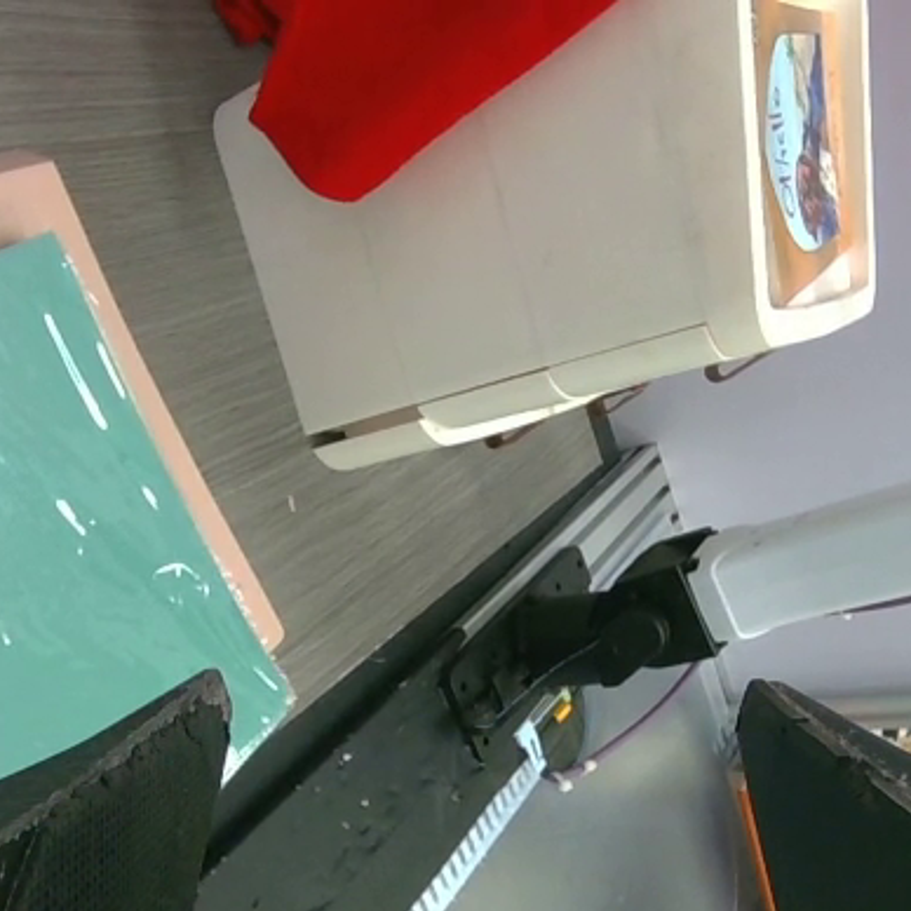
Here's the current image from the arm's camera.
Should the robot move its gripper left or right to get away from the red garment at (x=367, y=81)?
right
Is the gripper's fingertip position past the red garment at (x=367, y=81) after moving 22 inches forward?
yes
